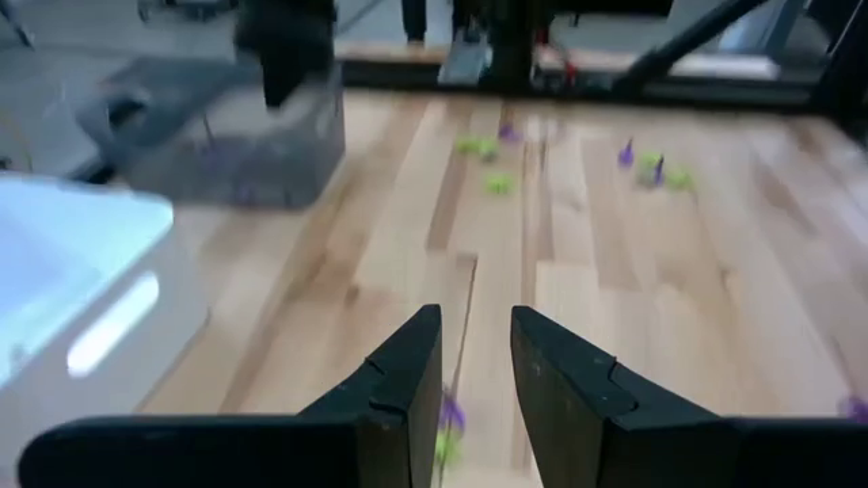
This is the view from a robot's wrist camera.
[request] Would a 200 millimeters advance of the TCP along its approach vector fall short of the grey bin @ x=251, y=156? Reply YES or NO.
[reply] YES
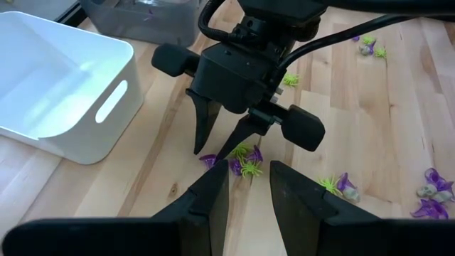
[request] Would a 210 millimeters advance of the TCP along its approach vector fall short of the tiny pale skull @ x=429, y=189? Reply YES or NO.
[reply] NO
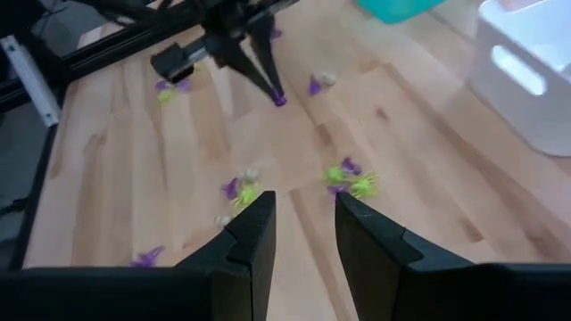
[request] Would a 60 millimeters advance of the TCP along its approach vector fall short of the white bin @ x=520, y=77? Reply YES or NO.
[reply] YES
